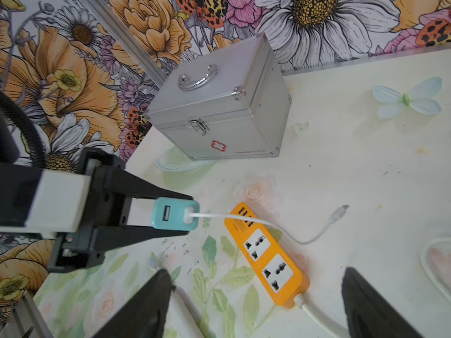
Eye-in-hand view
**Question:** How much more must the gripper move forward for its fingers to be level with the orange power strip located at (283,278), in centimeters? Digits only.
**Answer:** 12.4

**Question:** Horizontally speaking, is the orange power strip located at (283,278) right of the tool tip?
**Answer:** yes

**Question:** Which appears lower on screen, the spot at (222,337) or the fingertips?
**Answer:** the spot at (222,337)

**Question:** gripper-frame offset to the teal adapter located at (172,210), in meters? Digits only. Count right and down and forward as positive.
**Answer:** [-0.081, 0.049, 0.099]

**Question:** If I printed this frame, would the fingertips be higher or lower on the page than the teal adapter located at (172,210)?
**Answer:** lower

